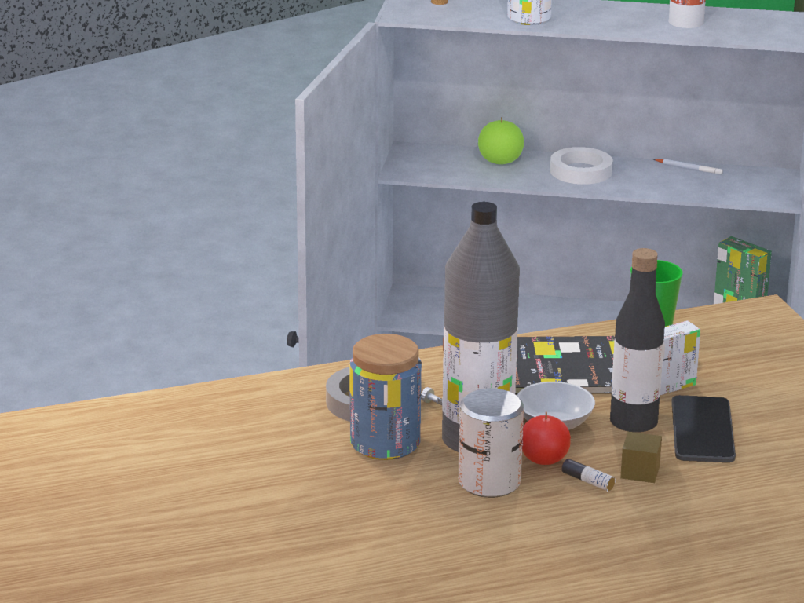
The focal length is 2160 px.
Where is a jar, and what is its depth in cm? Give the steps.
Position in the image: (385, 396)
Edges: (385, 334), (385, 459)
Apparent size = 459 - 334 = 125 px
Actual size ≈ 15.1 cm
Distance from the camera = focal length * actual size / apparent size = 2160 * 15.1 / 125 = 260.9 cm
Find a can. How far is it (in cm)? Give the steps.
Position in the image: (491, 442)
Edges: (489, 497), (492, 389)
Apparent size = sqrt((492 - 489)^2 + (497 - 389)^2) = 108 px
Actual size ≈ 12.7 cm
Distance from the camera = focal length * actual size / apparent size = 2160 * 12.7 / 108 = 254.0 cm
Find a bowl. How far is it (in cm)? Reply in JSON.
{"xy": [557, 402], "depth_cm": 271.4}
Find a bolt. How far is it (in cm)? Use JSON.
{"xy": [430, 396], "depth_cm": 272.1}
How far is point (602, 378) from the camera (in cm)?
276.8
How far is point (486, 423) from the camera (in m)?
2.484
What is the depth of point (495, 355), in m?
2.558
